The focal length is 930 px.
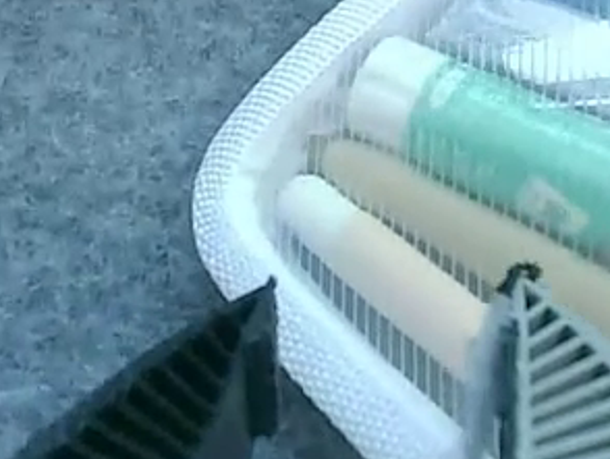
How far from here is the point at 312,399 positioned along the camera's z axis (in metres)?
0.160

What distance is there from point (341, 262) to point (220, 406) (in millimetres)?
47

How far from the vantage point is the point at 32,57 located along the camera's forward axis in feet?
0.605

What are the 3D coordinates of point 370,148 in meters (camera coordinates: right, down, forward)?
(0.012, -0.015, 0.168)

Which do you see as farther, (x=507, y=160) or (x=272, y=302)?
(x=507, y=160)

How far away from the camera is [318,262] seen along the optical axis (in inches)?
6.10

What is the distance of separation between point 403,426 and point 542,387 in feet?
0.129

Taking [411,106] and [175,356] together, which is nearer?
[175,356]

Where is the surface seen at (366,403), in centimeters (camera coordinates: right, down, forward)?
(0.9, 2.6, 14.4)

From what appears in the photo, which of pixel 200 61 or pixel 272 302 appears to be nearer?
pixel 272 302

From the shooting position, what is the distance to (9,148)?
17.8cm

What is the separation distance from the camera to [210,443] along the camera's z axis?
107mm

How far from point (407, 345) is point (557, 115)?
0.164ft

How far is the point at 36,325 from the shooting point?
0.167 m

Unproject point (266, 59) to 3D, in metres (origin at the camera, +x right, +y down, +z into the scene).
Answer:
(-0.007, -0.033, 0.180)

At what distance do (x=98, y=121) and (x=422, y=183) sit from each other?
0.206 ft

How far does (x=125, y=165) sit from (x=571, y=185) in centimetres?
8.1

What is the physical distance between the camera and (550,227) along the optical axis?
6.28 inches

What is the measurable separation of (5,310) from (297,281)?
0.055m

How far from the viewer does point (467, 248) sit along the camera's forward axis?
16.2 cm

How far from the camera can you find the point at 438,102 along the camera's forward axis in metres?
0.166
